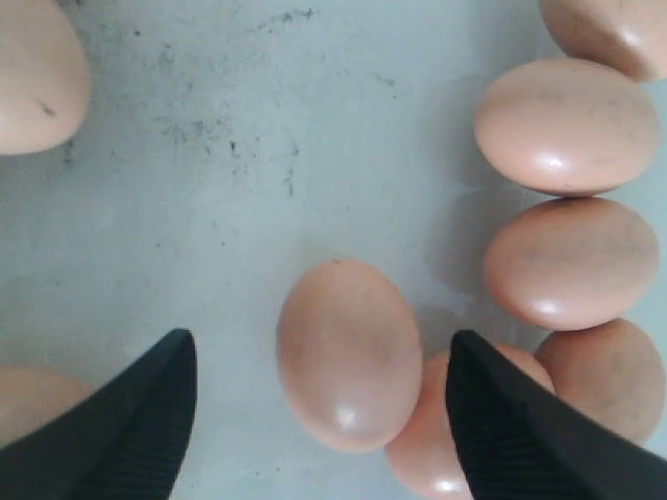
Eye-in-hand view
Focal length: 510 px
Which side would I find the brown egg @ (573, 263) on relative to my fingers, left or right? To center on the brown egg @ (573, 263), the arm must translate right.
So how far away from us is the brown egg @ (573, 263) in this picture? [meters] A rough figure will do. The photo places the brown egg @ (573, 263) at a depth of 0.16m.
